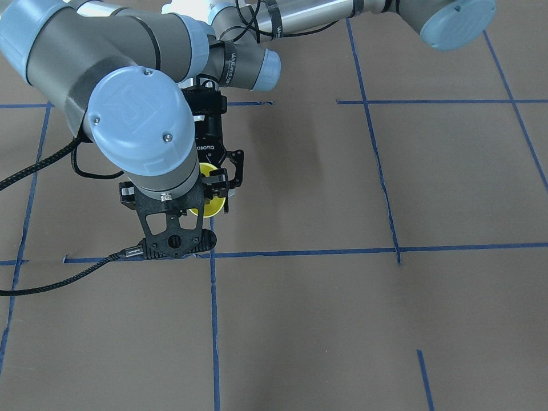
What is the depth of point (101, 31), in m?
0.344
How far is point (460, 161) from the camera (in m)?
0.963
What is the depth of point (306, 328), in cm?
78.2
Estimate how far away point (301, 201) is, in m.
0.895
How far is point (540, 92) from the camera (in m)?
1.066
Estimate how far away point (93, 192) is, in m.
0.883
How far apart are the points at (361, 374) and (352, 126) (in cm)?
57.8
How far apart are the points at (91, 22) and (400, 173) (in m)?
0.787
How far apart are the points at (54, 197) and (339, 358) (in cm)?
69.2
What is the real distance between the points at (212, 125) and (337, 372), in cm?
51.5
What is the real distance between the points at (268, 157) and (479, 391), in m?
0.637
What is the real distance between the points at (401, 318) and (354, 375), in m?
0.151
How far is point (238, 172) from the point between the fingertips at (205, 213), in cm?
8.7
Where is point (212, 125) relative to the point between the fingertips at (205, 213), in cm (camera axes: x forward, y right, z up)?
-0.6, 1.2, 14.4
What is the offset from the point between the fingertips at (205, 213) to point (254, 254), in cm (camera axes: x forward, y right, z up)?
19.1, 8.9, -9.0
